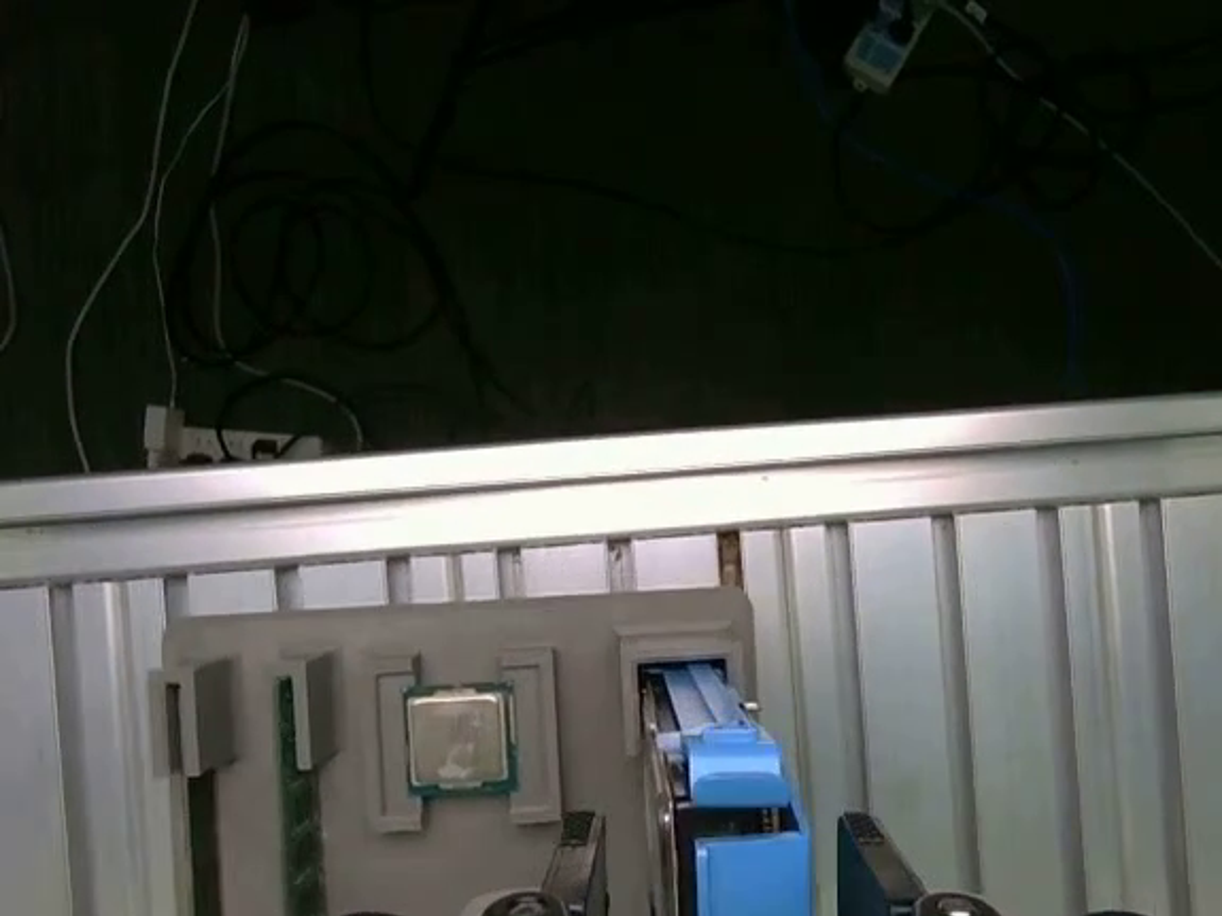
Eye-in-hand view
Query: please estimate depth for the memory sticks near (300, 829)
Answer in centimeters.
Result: 27.4
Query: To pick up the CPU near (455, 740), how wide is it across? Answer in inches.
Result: 1.4
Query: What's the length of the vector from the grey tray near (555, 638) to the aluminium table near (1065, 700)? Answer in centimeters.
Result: 19.0
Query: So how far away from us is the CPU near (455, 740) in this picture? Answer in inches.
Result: 11.0
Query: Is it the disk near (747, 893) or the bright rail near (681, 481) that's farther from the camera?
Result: bright rail
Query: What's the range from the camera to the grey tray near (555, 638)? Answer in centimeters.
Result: 29.3
